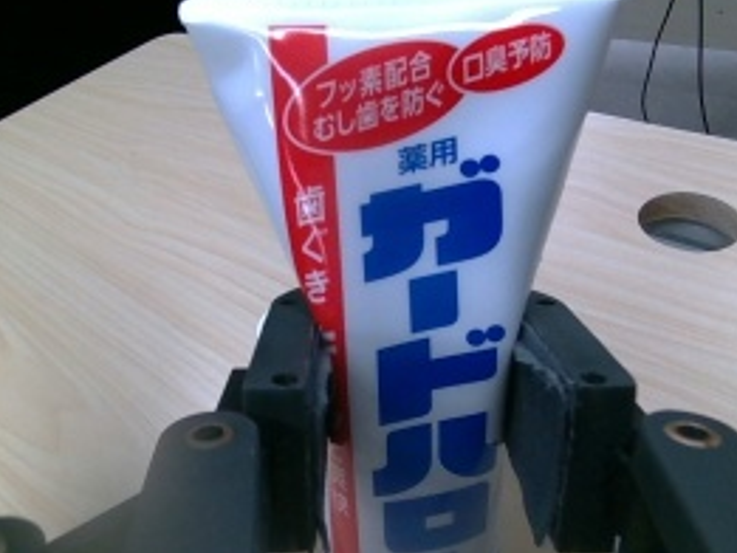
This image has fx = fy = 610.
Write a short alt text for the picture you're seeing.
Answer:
A robot gripper holds a white toothpaste tube with blue and red Japanese lettering above a light wood surface.
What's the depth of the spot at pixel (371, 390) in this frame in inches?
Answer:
It's 3.5 inches away.
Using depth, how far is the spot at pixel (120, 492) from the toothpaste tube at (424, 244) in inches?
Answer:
roughly 8.9 inches
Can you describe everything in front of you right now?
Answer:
My dark gripper jaws are on either side of a white tube of toothpaste printed with large blue Japanese characters, a red stripe and red ovals. Behind it is a pale wood-grain tabletop with a round hole on the right. A couple of thin dark cables hang in the background at the upper right.
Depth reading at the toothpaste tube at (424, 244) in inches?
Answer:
3.2 inches, roughly.
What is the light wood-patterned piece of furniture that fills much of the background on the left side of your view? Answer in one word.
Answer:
Table
